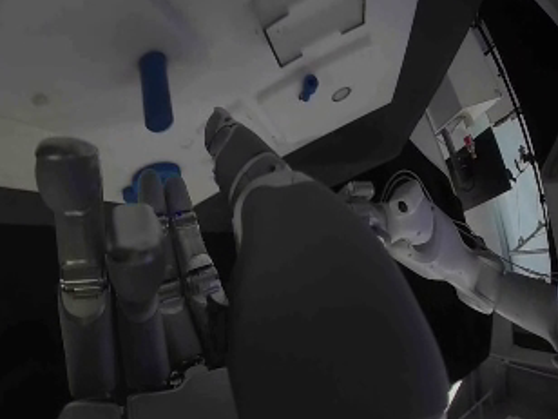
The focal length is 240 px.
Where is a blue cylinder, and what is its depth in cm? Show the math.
Location: (153, 66)
Edge pixels: (150, 51), (160, 130)
Size in the image = sqrt((160 - 150)**2 + (130 - 51)**2) = 80 px
True size ~ 4.2 cm
Depth = focal length * true size / size in the image = 240 * 4.2 / 80 = 12.6 cm
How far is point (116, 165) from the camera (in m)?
0.228
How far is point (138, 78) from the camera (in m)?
0.136
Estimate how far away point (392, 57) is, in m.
0.207
